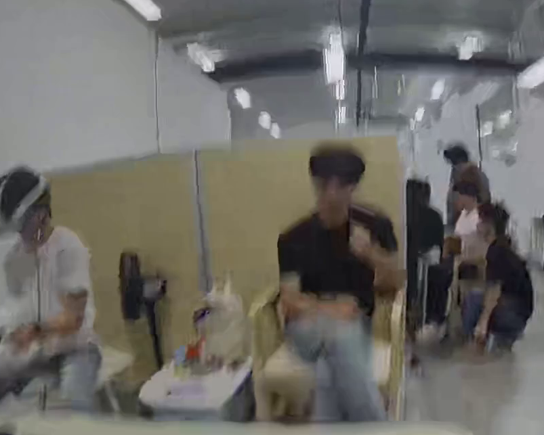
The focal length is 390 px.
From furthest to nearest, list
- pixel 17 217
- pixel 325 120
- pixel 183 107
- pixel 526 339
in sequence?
1. pixel 325 120
2. pixel 183 107
3. pixel 526 339
4. pixel 17 217

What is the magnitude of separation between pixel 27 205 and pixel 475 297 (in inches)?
100.33

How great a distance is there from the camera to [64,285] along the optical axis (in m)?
1.310

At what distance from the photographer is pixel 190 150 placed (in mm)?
1969

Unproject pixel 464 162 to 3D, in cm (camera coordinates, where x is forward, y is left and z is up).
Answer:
(305.7, -160.1, 55.5)

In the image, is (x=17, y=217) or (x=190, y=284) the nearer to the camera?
(x=17, y=217)

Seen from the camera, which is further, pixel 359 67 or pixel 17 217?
pixel 359 67

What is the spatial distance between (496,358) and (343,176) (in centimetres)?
193.6

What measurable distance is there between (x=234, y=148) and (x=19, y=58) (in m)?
1.523

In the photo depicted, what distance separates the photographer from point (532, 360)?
2.157m

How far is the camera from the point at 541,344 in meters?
2.432

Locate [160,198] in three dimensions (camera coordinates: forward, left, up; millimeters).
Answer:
(1982, 571, 117)

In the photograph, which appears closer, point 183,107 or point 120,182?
point 120,182

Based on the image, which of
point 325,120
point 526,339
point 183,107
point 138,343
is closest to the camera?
point 138,343

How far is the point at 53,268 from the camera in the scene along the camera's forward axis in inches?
52.20

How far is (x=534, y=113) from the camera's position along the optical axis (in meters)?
6.371

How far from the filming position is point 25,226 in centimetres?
126.1

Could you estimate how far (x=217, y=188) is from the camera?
6.367 feet

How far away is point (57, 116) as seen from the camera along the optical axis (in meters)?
2.369

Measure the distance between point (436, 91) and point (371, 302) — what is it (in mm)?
6664

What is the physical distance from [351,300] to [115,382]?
3.284 ft

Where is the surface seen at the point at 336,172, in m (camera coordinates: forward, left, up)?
(1.386, -0.226, 0.168)

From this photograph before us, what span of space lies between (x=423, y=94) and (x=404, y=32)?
4.090 feet
